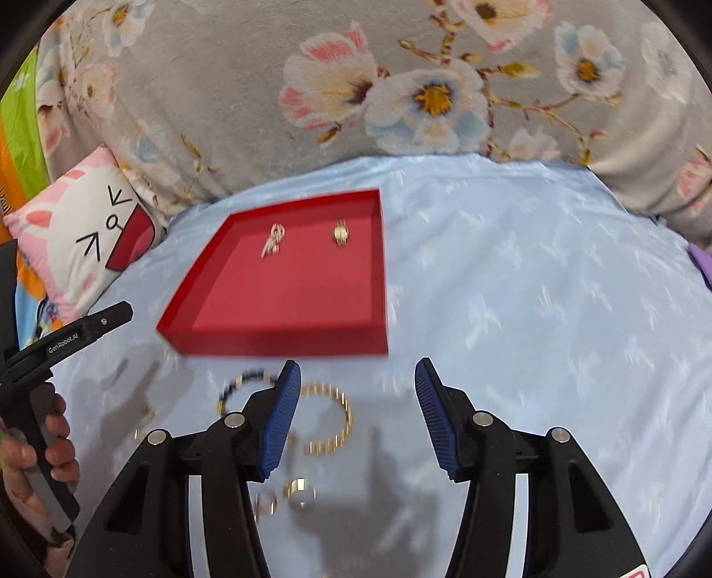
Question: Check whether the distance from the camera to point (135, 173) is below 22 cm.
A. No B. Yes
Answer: A

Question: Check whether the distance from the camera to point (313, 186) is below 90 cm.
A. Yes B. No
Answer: A

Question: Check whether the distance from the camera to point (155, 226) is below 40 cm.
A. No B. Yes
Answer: A

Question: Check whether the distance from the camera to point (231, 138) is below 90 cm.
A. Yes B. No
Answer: A

